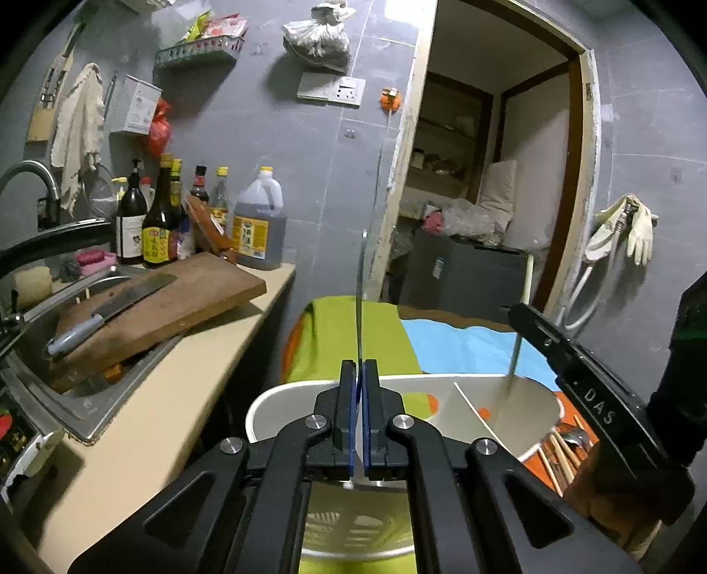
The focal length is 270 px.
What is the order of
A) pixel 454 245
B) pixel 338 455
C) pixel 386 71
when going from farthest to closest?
pixel 454 245, pixel 386 71, pixel 338 455

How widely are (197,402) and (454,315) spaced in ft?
1.650

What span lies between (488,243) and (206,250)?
118.1 cm

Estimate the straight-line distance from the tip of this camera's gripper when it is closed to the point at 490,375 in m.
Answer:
0.100

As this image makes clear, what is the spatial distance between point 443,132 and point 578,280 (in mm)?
1556

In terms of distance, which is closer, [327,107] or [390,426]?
[390,426]

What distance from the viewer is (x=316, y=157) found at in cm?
63.3

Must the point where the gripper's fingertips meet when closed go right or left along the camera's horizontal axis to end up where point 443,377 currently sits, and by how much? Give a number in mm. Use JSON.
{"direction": "right", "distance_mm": 56}

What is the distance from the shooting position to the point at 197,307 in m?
0.327

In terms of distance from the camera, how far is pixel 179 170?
0.576 meters

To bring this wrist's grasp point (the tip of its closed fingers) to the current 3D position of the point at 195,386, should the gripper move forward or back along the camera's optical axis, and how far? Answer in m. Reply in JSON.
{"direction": "forward", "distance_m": 0.116}

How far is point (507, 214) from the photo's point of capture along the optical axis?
140.8cm

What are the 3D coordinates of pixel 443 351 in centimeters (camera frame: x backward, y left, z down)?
(-39.6, -13.5, 8.2)

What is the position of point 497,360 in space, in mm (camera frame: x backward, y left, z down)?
(-404, -240, 106)

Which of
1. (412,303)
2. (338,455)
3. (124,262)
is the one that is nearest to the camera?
(338,455)

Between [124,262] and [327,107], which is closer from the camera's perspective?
[124,262]

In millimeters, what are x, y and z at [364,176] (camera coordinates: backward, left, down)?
(-660, -25, -317)

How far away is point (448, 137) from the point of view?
174.2cm

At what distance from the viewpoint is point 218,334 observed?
347 mm

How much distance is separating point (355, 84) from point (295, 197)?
0.356 metres

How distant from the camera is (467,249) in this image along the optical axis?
1101mm

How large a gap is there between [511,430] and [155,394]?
1.066 feet

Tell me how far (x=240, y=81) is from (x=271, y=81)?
0.099 meters

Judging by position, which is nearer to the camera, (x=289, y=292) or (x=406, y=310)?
(x=406, y=310)

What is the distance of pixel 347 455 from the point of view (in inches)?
2.69

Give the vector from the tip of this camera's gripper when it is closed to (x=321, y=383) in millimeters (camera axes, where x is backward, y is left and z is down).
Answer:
(-2, 17, 9)

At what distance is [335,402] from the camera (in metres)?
0.094
